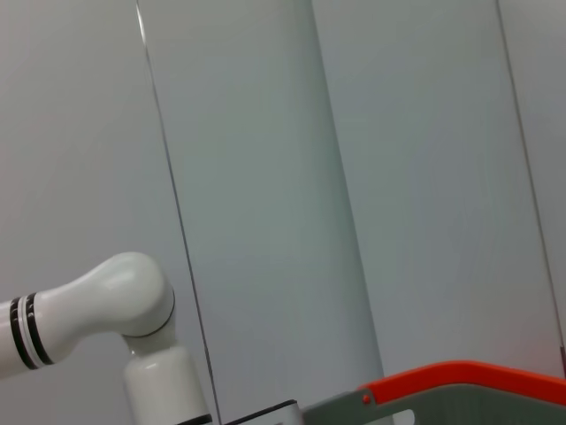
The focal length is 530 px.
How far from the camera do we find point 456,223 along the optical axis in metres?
0.661

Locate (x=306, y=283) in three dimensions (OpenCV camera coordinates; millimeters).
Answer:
(30, 112, 883)

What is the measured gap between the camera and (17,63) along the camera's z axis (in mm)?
748

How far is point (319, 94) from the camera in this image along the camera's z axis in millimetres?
869

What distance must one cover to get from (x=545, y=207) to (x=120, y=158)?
56.7cm

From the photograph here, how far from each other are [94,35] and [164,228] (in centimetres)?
29.4

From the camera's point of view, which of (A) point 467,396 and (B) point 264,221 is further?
(B) point 264,221

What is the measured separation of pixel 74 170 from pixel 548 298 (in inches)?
24.83

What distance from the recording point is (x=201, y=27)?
0.816 metres

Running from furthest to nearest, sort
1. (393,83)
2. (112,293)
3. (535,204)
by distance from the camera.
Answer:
(393,83)
(535,204)
(112,293)

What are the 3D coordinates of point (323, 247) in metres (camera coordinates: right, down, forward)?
(0.058, 0.052, 0.889)

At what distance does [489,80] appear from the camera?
56.7cm

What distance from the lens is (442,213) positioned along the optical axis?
0.684m

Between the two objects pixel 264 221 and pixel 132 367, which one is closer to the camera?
pixel 132 367

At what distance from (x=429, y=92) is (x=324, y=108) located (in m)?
0.242

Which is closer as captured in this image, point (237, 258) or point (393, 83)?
point (393, 83)

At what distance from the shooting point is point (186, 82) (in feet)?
2.665

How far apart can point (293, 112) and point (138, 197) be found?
276 mm

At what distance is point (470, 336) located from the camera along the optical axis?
0.682 metres

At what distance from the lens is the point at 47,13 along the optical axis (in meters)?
0.756

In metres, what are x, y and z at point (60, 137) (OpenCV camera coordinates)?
(-0.323, -0.111, 0.767)

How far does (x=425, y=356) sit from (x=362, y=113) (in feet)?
1.210

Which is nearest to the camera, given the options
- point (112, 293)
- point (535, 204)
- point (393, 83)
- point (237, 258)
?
point (112, 293)
